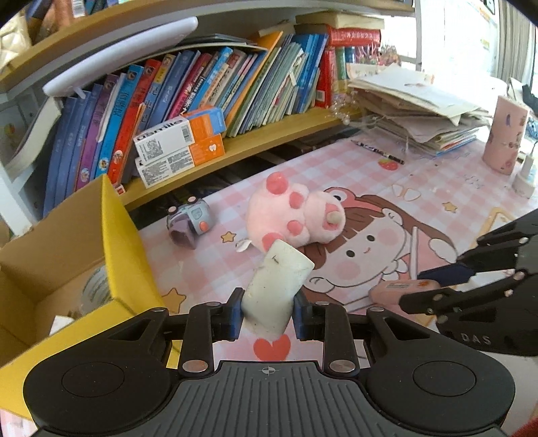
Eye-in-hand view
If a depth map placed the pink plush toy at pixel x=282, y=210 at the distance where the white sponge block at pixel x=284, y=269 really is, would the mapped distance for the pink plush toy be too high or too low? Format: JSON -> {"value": "too low"}
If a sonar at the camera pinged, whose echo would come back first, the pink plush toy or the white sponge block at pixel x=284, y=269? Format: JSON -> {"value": "the white sponge block"}
